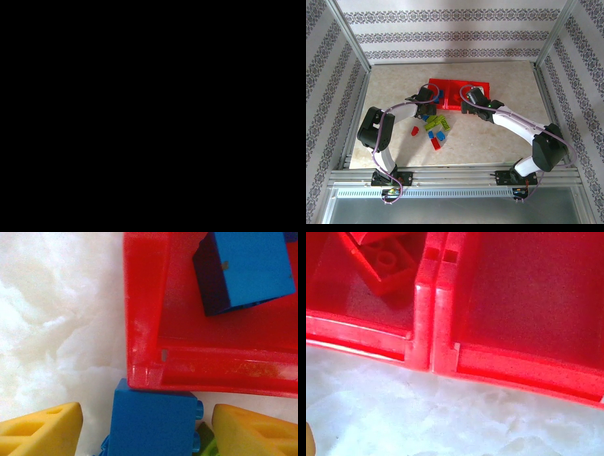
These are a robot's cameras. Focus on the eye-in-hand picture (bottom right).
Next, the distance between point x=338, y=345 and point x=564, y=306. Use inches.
6.2in
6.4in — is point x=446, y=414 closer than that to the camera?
no
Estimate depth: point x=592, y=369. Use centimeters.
17.9cm
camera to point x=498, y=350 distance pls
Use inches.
7.2in
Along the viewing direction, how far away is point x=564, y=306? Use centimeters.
22.8cm
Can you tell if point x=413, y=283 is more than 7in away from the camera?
yes
